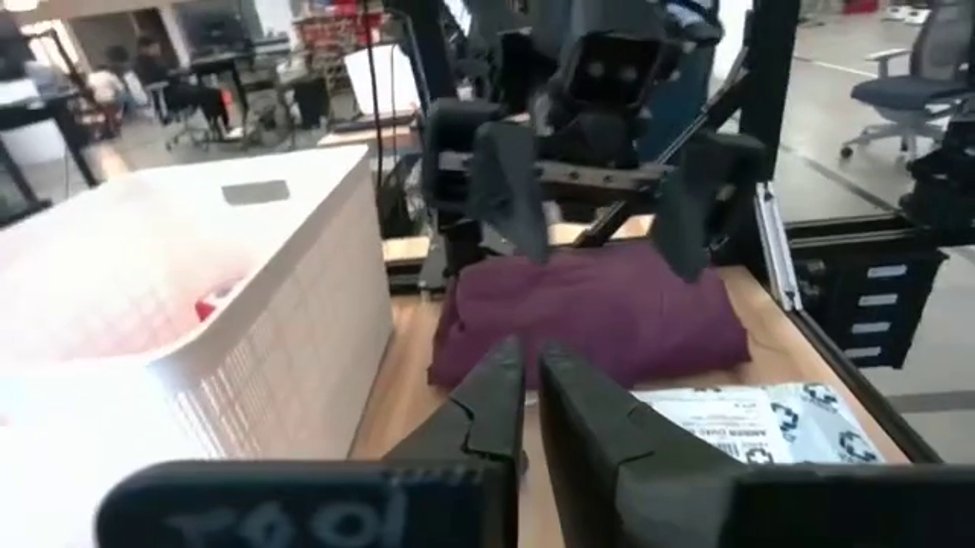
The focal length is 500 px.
[INFO] the basket at <140, 385> fingertip range: 221 millimetres.
